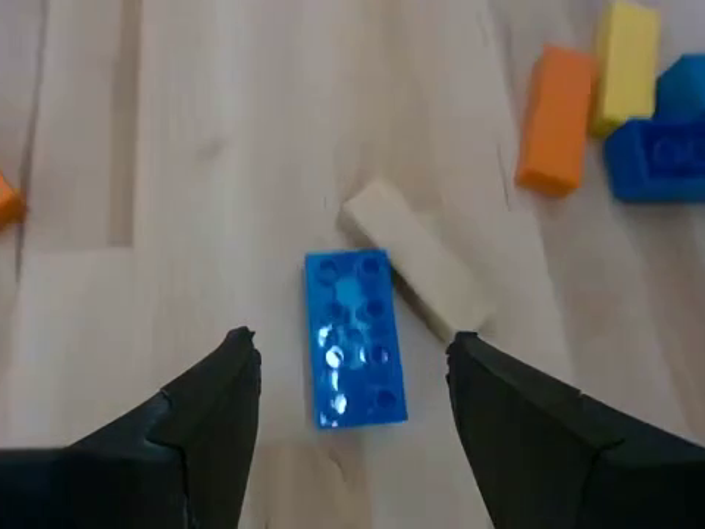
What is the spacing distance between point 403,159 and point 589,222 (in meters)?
0.09

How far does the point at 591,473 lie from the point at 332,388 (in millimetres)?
114

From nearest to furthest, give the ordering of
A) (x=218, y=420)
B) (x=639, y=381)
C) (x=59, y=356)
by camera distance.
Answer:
(x=218, y=420) → (x=59, y=356) → (x=639, y=381)

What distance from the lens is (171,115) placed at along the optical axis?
210 millimetres

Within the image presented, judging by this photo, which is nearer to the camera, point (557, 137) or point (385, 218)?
point (385, 218)

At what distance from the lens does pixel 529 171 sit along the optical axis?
0.717 ft

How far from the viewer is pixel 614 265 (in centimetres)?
22.2

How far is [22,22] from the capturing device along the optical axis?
0.695 feet

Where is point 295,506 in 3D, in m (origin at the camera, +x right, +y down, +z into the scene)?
(-0.021, 0.088, 0.171)

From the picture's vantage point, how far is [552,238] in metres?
0.22

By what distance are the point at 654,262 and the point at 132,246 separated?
23.0 cm

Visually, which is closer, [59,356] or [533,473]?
[533,473]

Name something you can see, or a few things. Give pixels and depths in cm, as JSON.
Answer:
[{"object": "wooden block", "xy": [416, 279], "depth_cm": 19.4}]

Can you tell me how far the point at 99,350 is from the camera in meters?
0.17

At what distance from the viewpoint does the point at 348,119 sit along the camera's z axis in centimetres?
22.4

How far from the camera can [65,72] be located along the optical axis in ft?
0.68

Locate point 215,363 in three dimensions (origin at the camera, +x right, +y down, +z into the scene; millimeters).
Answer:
(-25, 18, 84)

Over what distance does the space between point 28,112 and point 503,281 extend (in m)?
0.22
